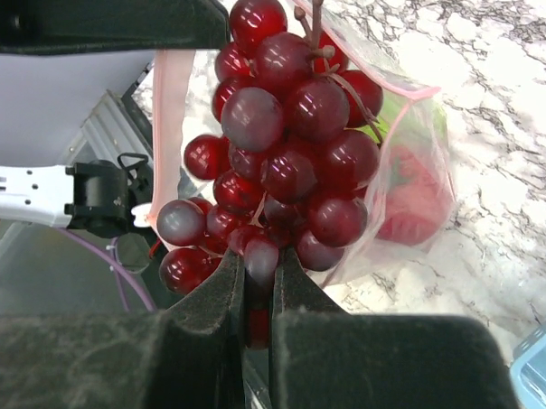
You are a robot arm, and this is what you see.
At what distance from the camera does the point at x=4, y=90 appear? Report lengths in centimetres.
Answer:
Roughly 57.2 centimetres
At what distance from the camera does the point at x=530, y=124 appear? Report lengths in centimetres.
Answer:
Roughly 33.3 centimetres
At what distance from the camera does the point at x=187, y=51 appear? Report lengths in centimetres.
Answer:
Roughly 15.3 centimetres
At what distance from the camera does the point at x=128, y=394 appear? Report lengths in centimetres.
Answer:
Roughly 3.4 centimetres
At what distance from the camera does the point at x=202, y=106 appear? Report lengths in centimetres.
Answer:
Roughly 55.0 centimetres
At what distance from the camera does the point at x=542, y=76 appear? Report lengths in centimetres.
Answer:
Roughly 33.4 centimetres
